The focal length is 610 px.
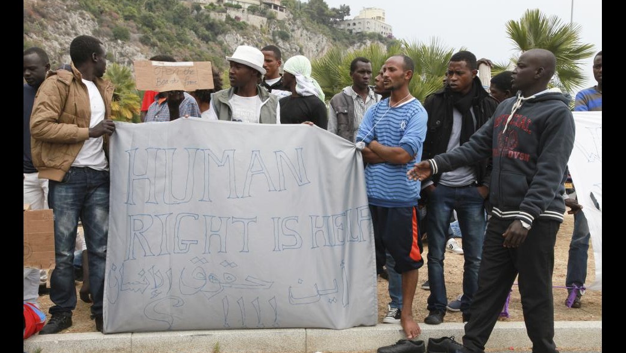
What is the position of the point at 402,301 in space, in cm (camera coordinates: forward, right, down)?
(464, 69, 95)

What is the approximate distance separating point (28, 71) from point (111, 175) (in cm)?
117

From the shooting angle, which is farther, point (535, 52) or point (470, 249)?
point (470, 249)

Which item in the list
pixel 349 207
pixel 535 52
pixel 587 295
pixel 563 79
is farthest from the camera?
pixel 563 79

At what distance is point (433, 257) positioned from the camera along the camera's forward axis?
4.82m

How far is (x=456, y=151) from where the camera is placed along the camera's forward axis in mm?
4354

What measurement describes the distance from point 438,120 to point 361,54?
10759 mm

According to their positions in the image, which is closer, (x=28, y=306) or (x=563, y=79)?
(x=28, y=306)

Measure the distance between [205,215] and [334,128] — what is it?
2118 mm

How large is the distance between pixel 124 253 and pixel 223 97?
1.55 metres

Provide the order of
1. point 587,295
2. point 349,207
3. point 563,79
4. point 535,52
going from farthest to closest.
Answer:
1. point 563,79
2. point 587,295
3. point 349,207
4. point 535,52

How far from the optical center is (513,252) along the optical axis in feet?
12.9

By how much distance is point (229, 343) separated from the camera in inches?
172

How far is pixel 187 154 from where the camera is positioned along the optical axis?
15.0 ft

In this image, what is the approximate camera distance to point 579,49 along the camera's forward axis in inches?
615

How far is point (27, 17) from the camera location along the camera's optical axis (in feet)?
236

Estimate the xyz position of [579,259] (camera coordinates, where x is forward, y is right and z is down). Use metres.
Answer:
(5.52, 2.42, 0.75)

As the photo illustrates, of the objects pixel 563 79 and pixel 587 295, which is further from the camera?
pixel 563 79

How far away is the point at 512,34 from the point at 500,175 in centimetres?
1340

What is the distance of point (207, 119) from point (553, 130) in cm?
245

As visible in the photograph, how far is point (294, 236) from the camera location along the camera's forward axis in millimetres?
4593

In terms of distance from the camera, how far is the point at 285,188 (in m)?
4.63

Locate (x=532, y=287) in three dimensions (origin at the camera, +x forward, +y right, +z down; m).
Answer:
(3.85, 1.39, 0.70)
